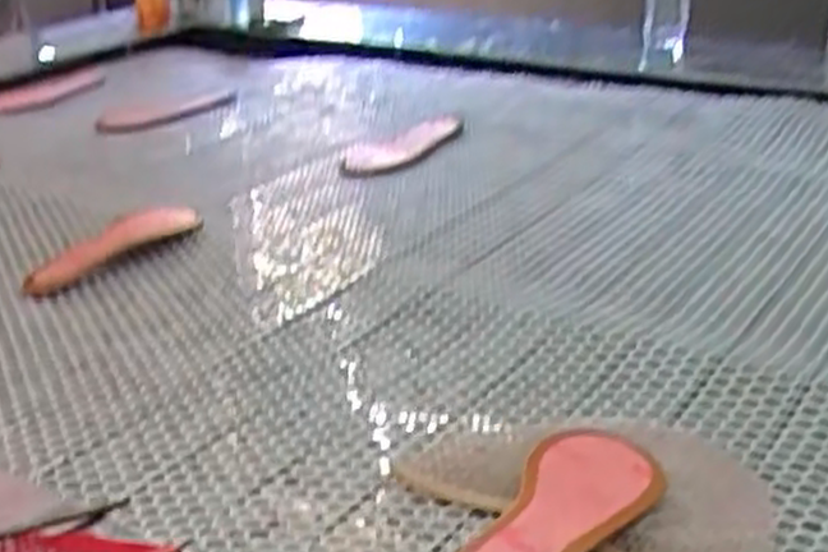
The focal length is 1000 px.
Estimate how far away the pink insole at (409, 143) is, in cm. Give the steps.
Endpoints: (340, 170), (463, 128)
Real span ~ 17.0 cm
Span in pixels = sqrt((463 - 340)**2 + (170 - 128)**2) = 130 px
Depth = focal length * real span / span in pixels = 1000 * 17.0 / 130 = 130.8 cm
